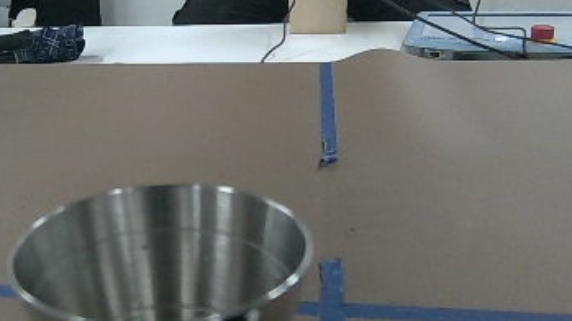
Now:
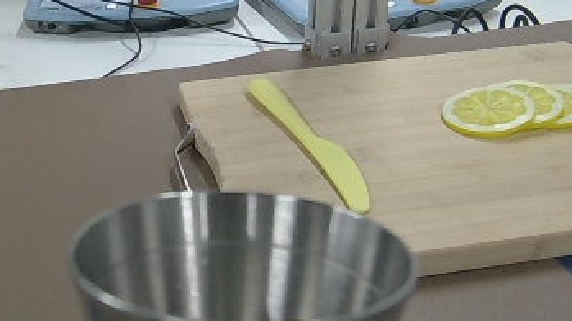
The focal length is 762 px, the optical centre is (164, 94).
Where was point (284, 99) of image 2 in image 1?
out of view
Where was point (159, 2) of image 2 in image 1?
[556, 38]
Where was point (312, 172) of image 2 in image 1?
out of view
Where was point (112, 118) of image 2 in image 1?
out of view
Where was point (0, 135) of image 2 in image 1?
[456, 87]
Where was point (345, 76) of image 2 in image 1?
out of view
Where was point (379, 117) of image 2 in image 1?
out of view
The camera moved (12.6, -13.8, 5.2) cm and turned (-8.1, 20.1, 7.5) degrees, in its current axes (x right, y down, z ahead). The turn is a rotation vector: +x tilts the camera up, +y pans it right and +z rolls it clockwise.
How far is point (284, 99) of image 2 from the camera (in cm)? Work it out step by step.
Same point in image 1: out of view, so can't triangulate
Depth ≈ 54.6 cm
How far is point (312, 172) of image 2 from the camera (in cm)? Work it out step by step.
Same point in image 1: out of view, so can't triangulate
Depth ≈ 46.5 cm
